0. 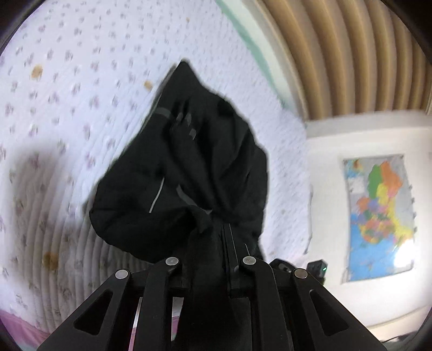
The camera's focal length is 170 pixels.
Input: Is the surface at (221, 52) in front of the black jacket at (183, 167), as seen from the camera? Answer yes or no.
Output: no
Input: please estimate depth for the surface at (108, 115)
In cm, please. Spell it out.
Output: eighteen centimetres
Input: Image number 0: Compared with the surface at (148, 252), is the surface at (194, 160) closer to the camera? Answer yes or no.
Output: no
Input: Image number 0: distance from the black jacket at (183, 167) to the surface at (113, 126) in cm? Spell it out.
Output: twelve centimetres
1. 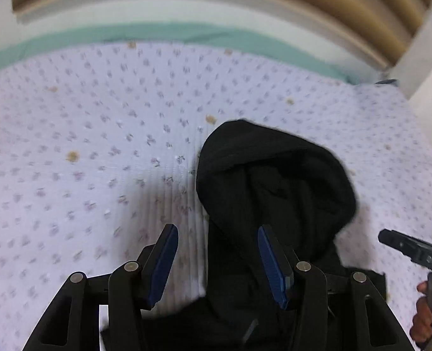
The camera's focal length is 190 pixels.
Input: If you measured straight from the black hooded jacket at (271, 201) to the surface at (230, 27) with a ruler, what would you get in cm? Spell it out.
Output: forty-nine centimetres
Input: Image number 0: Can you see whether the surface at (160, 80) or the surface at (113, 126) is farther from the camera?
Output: the surface at (160, 80)
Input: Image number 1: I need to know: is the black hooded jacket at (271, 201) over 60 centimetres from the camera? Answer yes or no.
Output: no
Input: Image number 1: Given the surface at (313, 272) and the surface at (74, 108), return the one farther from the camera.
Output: the surface at (74, 108)
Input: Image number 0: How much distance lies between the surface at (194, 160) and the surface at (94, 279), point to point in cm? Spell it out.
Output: twenty-two centimetres
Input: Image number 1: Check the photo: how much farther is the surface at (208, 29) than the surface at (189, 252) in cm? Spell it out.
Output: eighteen centimetres
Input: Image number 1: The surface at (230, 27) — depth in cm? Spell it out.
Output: forty-four centimetres
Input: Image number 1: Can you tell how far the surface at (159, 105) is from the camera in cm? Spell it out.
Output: thirty-two centimetres
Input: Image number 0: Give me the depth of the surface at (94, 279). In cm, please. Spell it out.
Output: thirteen centimetres
